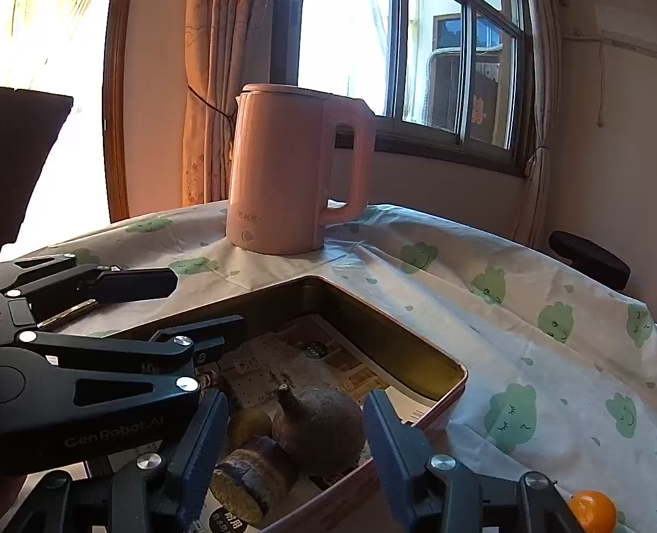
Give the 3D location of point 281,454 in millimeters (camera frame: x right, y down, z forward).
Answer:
(-20, 84, 132)

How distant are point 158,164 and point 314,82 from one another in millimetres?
684

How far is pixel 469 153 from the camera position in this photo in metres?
1.642

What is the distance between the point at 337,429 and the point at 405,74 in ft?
5.167

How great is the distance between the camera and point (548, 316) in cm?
31.3

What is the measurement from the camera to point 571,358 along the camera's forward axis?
0.886 ft

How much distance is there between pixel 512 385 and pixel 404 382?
0.314 feet

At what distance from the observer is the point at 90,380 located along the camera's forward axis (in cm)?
7.6

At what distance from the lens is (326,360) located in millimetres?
241

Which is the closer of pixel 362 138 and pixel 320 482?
pixel 320 482

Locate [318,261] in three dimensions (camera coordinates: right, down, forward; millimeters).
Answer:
(-12, -6, 406)

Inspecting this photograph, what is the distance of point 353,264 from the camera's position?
1.311 ft

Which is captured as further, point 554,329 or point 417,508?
point 554,329

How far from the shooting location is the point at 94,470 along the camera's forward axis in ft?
0.324

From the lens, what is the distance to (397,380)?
22.6cm

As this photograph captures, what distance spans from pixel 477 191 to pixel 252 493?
196.6 cm

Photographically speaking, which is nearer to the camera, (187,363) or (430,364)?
(187,363)

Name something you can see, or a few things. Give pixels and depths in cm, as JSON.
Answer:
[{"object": "round brown fruit", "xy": [322, 428], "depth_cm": 13.7}, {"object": "pink kettle", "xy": [298, 171], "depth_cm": 39.2}, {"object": "rectangular tin", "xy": [430, 360], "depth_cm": 20.0}]
